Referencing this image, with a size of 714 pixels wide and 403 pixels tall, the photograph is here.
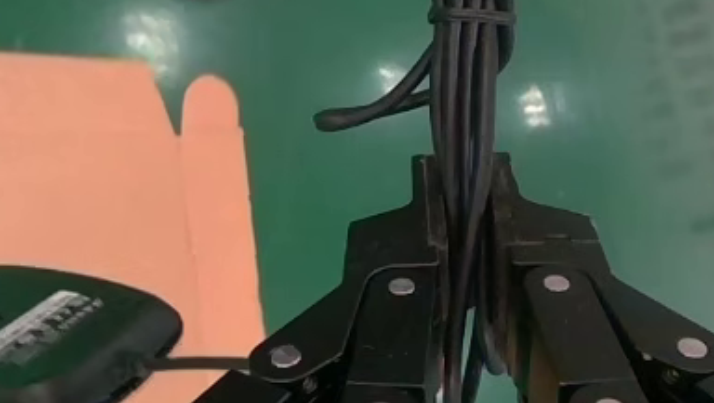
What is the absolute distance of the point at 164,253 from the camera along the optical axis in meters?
0.501

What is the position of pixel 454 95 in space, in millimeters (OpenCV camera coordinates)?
(17, -18, 137)

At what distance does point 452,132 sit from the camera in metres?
0.138

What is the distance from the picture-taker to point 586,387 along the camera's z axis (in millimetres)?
92

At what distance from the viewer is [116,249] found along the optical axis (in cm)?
48.1

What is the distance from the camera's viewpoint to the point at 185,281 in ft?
1.662

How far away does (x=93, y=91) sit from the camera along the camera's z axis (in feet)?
1.601

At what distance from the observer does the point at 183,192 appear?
1.692ft

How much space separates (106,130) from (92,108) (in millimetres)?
15

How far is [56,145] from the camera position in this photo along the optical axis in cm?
46.9

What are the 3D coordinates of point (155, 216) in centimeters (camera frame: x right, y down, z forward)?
(-12.1, 0.9, 50.0)

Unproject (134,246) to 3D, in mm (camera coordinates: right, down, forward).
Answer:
(-130, 26, 488)

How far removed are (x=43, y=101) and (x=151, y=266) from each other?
113 millimetres

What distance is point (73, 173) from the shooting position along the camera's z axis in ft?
1.546
